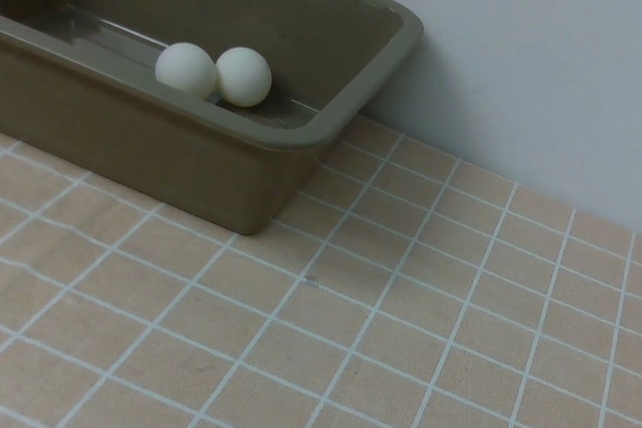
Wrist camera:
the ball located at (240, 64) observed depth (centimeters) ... 55.5
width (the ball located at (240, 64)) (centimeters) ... 3.8
